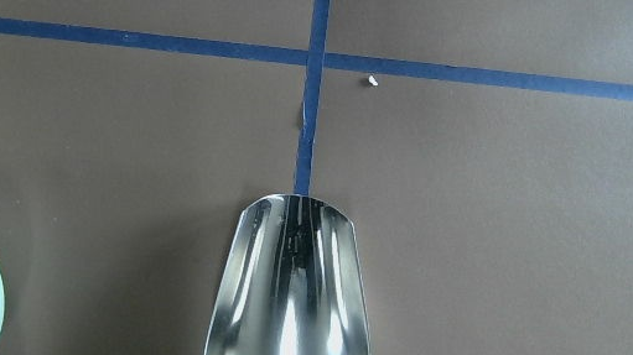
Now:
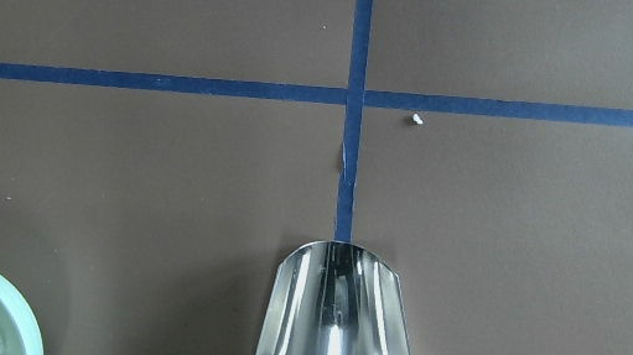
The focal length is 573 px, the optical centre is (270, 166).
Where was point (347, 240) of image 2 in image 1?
[305, 193]
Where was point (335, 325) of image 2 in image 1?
[293, 275]
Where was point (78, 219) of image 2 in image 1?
[42, 170]
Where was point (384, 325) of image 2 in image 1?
[340, 274]
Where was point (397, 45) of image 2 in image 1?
[354, 11]
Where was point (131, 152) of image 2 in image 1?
[98, 106]
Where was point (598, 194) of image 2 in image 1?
[535, 154]
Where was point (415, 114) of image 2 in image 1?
[371, 76]
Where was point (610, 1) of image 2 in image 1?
out of view
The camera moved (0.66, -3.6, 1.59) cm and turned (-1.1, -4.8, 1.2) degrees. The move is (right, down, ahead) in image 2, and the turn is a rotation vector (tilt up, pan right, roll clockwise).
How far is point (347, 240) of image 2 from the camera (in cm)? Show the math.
Match in image 1: (305, 193)
Lens distortion: small
Corrected for the turn = (305, 193) rotated by (1.1, 4.8, -1.2) degrees = (354, 181)
Shift in y = 181 - 240 = -59 px
Pixels from centre = 181 - 166 = 15 px
Depth = (focal length · move down - pixels from centre · move ahead) / shift = (573 · (-3.6) - 15 · 1.59) / (-59) = (-2062.8 - 23.85) / (-59) = -2086.65 / (-59) = 35.4 cm
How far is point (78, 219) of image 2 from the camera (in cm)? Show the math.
Match in image 1: (42, 170)
Lens distortion: small
Corrected for the turn = (42, 170) rotated by (1.1, 4.8, -1.2) degrees = (96, 163)
Shift in y = 163 - 219 = -56 px
Pixels from centre = 163 - 166 = -3 px
Depth = (focal length · move down - pixels from centre · move ahead) / shift = (573 · (-3.6) - (-3) · 1.59) / (-56) = (-2062.8 - (-4.77)) / (-56) = -2058.03 / (-56) = 36.8 cm
